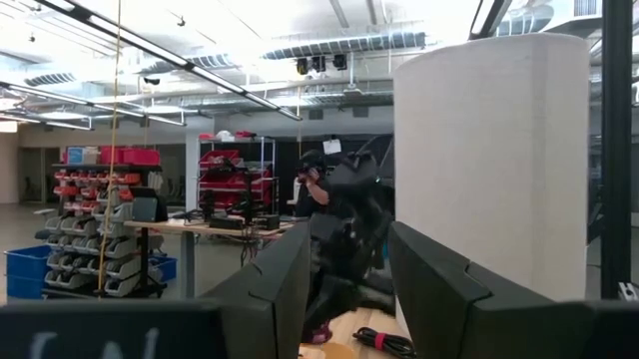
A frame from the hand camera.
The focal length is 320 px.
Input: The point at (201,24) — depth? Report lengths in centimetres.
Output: 352.9 centimetres
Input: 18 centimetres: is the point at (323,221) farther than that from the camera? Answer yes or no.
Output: Yes
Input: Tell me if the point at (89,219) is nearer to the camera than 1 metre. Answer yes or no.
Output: No
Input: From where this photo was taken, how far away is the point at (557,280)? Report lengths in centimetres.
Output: 23.8 centimetres
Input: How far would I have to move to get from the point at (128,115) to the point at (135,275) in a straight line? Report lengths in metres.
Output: 3.510 metres
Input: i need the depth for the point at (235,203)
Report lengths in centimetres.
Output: 252.4 centimetres
